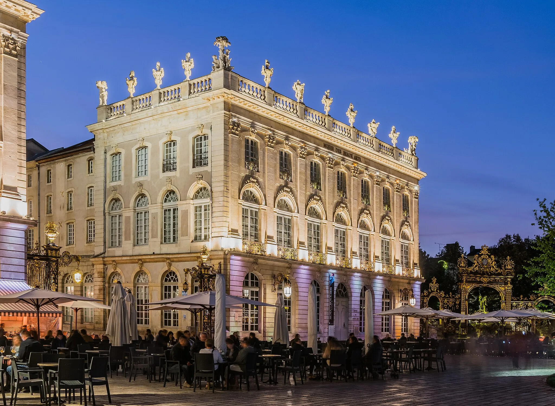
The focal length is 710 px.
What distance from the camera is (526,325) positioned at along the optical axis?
1827 inches

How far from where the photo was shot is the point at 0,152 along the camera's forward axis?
86.9 ft

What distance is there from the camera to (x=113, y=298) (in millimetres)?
24391

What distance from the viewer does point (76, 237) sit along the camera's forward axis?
4294cm

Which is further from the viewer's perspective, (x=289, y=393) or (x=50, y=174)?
(x=50, y=174)

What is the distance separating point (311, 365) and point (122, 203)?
21.4m

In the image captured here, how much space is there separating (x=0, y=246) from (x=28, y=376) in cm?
1206

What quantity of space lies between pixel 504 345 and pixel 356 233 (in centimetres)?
1178

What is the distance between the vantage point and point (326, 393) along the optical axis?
55.4 feet

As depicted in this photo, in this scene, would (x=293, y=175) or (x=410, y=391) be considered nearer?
(x=410, y=391)

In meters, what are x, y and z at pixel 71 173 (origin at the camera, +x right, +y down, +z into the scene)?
(-12.83, -1.85, 44.12)

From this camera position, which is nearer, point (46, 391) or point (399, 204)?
point (46, 391)

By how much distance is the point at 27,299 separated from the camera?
2253cm

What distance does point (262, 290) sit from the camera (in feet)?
124

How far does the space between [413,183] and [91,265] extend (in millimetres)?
26599

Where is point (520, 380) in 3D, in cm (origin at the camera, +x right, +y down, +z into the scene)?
(748, 546, 2186)

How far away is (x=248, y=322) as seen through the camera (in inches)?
1447

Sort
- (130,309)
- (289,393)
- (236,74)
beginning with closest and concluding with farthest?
(289,393) < (130,309) < (236,74)

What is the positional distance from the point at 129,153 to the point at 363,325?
19141 mm

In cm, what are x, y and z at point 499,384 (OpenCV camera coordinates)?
(631, 514, 2012)

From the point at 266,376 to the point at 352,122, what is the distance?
28260 millimetres

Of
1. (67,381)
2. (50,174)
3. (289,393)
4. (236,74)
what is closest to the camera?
(67,381)

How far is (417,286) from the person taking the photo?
55281 mm
